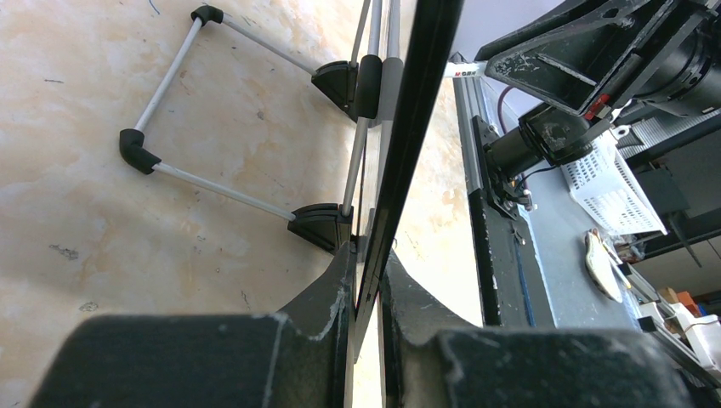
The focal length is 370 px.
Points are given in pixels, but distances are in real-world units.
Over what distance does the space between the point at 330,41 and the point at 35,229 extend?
329mm

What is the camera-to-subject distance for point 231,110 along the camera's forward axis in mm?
252

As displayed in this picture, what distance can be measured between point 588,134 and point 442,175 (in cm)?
19.3

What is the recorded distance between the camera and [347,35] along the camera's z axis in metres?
0.438

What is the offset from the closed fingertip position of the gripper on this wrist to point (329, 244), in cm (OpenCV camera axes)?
(-2.5, 0.7, 9.5)

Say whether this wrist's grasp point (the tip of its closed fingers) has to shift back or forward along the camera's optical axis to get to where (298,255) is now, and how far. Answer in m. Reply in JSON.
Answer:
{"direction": "forward", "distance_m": 0.086}

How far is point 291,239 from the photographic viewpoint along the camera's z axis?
236 mm

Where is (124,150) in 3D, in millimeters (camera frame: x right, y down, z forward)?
(-123, -27, 184)

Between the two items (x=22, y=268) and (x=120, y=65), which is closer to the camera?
(x=22, y=268)

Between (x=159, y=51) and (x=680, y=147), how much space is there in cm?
564.2

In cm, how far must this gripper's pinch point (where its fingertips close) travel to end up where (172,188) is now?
11.8

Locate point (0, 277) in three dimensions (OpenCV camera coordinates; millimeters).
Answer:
(-135, 27, 134)

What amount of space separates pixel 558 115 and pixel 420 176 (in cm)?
20.9

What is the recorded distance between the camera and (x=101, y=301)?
15.2 cm

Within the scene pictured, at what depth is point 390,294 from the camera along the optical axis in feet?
0.315

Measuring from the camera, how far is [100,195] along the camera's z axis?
0.170m

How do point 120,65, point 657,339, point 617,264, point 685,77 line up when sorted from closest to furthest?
1. point 120,65
2. point 685,77
3. point 657,339
4. point 617,264

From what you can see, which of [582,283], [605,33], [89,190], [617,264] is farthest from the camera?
[617,264]

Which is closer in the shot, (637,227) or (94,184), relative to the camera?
(94,184)

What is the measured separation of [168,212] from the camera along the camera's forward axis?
18.9 centimetres

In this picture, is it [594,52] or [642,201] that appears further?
[642,201]

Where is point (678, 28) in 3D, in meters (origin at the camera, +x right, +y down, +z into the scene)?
(0.193, -0.109, 0.225)

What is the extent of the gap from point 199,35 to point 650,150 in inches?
224.36

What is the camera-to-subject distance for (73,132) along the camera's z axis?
0.573 feet

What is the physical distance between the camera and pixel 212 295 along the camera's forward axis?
185 mm

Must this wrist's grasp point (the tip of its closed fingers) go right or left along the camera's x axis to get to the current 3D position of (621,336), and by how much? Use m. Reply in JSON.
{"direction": "right", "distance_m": 0.024}

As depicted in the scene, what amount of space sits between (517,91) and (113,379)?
2.905 ft
